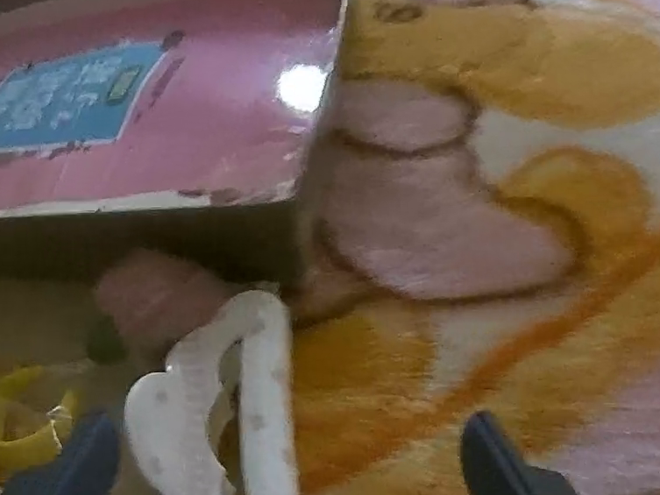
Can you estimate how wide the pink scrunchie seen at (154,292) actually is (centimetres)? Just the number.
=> 2.9
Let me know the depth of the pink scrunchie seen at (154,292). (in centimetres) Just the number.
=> 14.4
